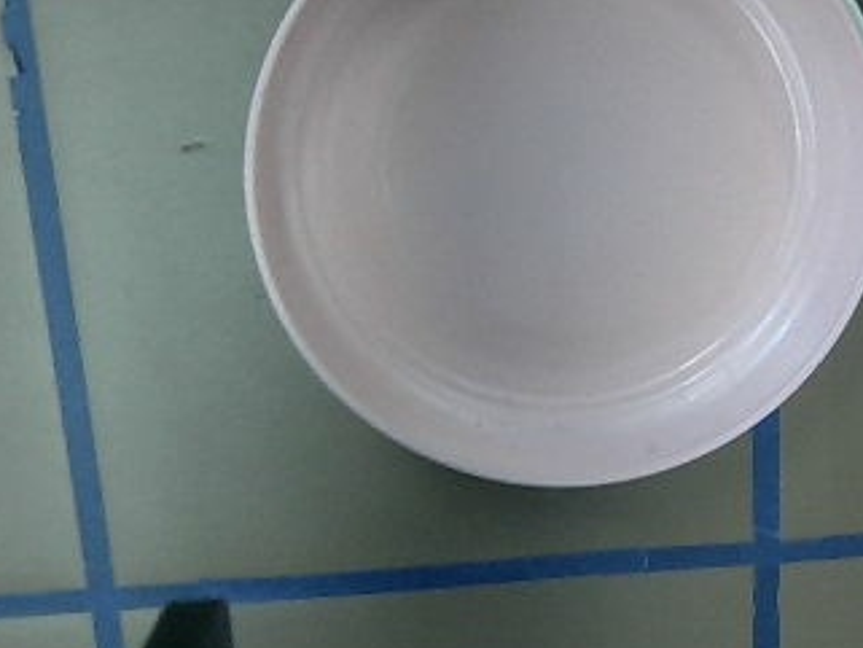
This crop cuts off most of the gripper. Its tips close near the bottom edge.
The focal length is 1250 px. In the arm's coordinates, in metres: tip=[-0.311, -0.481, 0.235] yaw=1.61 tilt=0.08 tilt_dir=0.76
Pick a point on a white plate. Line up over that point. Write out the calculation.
White plate: pixel (568, 168)
Spot straight below the gripper: (509, 220)
Error right in the picture ≈ 0.020 m
Error up in the picture ≈ 0.016 m
Picture right, in the arm's axes = (cos(yaw), sin(yaw)) = (cos(1.61), sin(1.61)) = (-0.039, 0.999)
Picture up, in the arm's axes = (-sin(yaw), cos(yaw)) = (-0.999, -0.039)
Move = error right × picture right + error up × picture up = 0.020 × (-0.039, 0.999) + 0.016 × (-0.999, -0.039) = (-0.017, 0.019) m
Target = tip + move = (-0.311, -0.481) + (-0.017, 0.019) = (-0.328, -0.462) m
Distance to move = √((-0.017)² + 0.019²) = 0.025 m
Already lined up (within 0.02 m)? 0.025 ≥ 0.02, so no
